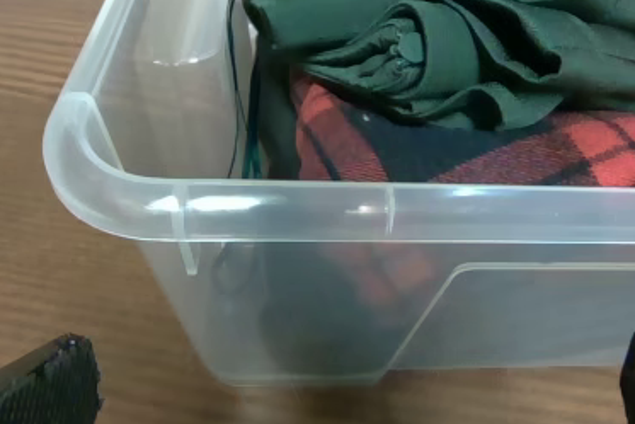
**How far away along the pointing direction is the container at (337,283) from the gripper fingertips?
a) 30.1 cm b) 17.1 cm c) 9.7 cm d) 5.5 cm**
d

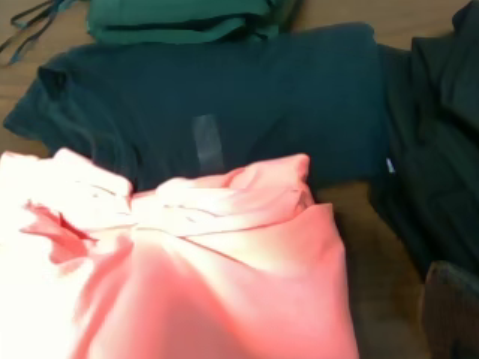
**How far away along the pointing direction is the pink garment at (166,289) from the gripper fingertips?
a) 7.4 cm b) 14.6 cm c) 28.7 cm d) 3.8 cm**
a

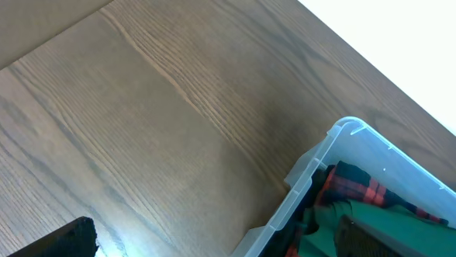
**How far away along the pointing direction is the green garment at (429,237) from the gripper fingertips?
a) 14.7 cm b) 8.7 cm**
a

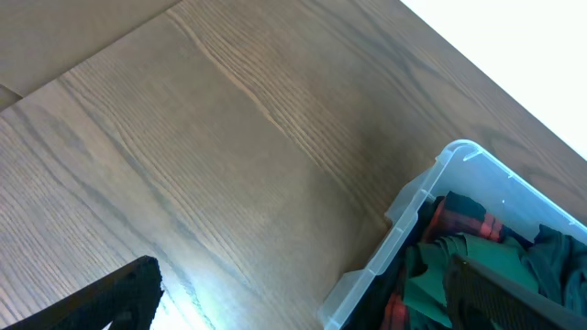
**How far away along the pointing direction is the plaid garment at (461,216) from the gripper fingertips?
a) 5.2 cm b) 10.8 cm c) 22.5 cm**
c

